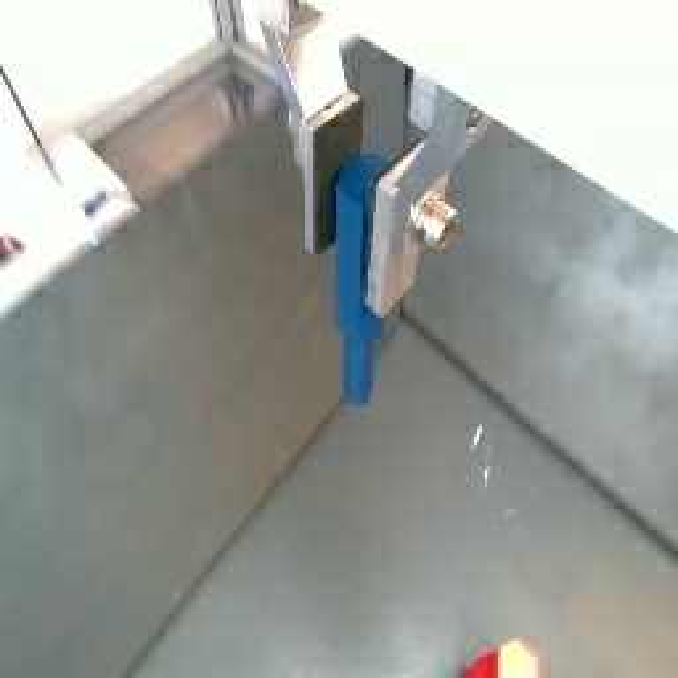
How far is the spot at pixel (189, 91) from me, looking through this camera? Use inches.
Depth: 27.0 inches.

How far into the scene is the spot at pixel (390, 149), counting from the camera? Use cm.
About 41.7 centimetres.

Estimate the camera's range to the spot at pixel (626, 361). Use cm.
Roughly 34.4 centimetres from the viewpoint.

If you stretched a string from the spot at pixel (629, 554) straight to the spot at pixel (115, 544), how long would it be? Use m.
About 0.412 metres.

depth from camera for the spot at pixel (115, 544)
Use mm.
It's 301 millimetres away.

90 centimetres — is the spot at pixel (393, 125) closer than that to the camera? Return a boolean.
true

